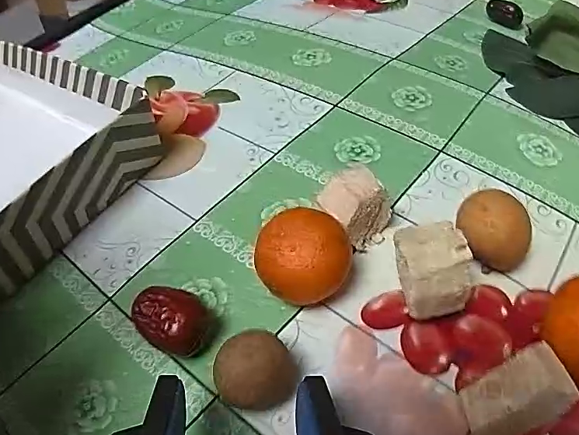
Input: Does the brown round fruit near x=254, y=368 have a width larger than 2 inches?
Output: No.
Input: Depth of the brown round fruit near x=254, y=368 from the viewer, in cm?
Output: 12.7 centimeters.
